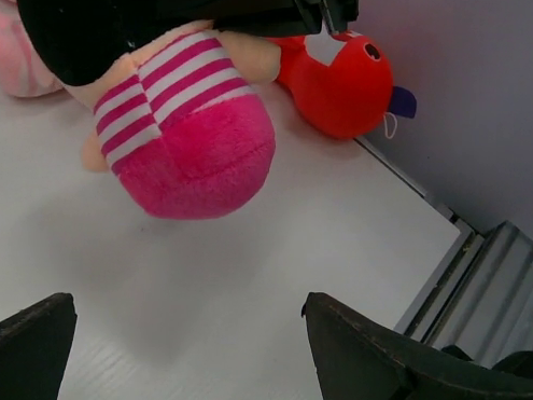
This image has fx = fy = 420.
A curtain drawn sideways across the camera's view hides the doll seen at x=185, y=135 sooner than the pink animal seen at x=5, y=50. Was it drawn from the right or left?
right
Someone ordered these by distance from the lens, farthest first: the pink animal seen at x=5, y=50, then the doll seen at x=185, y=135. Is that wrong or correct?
correct
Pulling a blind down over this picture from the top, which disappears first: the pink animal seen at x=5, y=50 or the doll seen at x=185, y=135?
the pink animal
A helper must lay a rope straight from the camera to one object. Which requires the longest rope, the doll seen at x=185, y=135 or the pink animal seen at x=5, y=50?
the pink animal
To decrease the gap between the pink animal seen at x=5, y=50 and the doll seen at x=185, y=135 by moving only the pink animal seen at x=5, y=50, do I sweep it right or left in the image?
right
